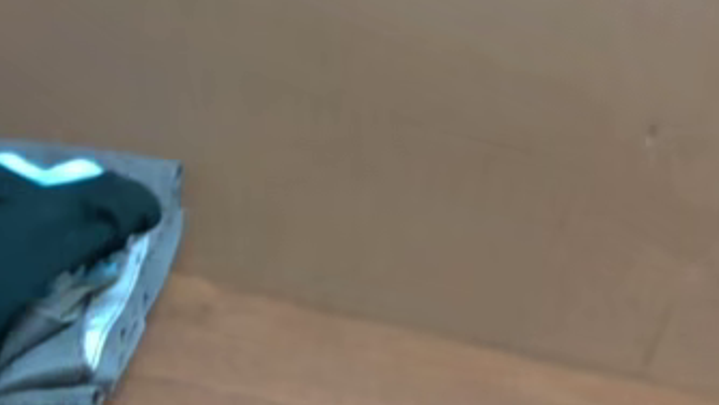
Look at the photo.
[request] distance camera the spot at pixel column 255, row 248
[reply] Roughly 631 mm
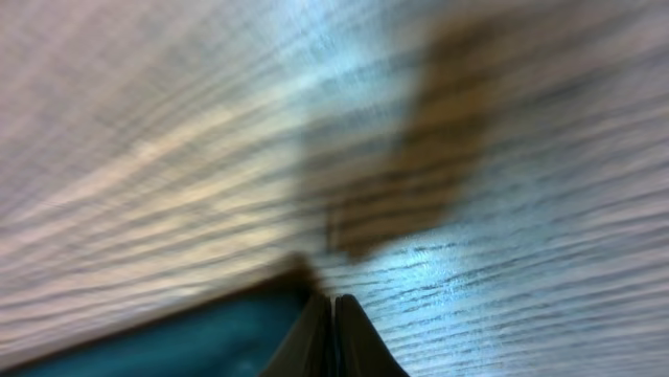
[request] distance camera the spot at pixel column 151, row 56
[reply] Roughly 92 mm
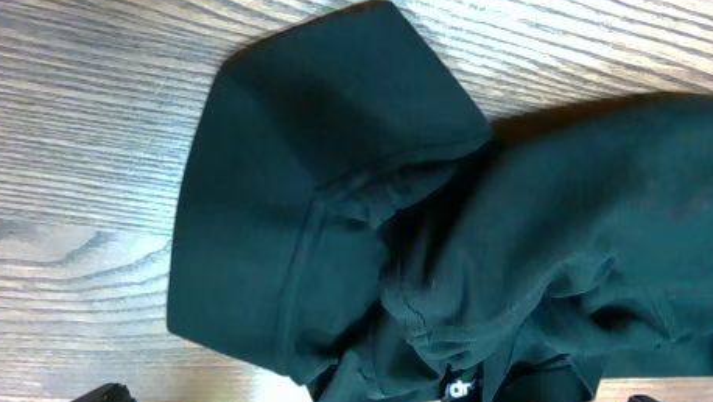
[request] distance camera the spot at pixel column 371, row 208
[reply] Roughly 202 mm
